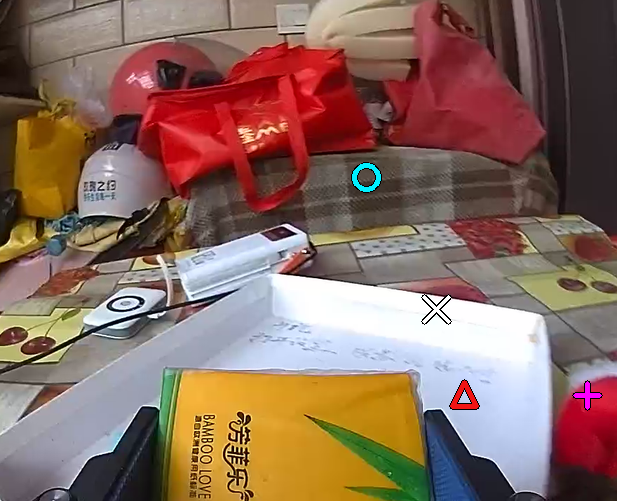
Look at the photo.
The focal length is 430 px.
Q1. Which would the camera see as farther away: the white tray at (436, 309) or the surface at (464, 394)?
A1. The white tray at (436, 309)

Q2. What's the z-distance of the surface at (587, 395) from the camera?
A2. Roughly 6.6 in

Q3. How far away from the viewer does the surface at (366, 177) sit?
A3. Roughly 30.3 in

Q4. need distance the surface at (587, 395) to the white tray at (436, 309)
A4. Roughly 6.8 in

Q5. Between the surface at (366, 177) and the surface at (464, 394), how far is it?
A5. Roughly 21.6 in

